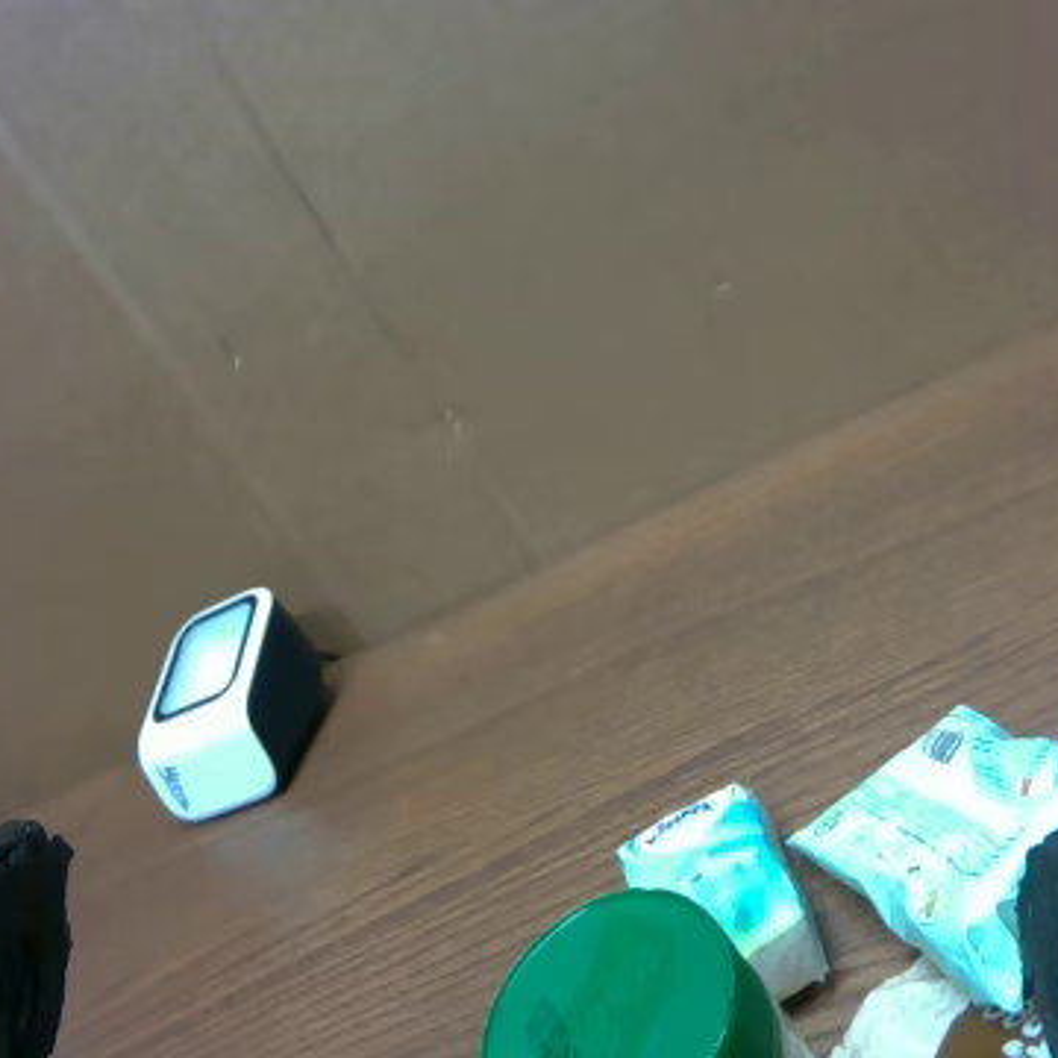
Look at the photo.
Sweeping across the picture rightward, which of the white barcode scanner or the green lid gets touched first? The white barcode scanner
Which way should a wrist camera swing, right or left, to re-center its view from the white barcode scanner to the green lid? Right
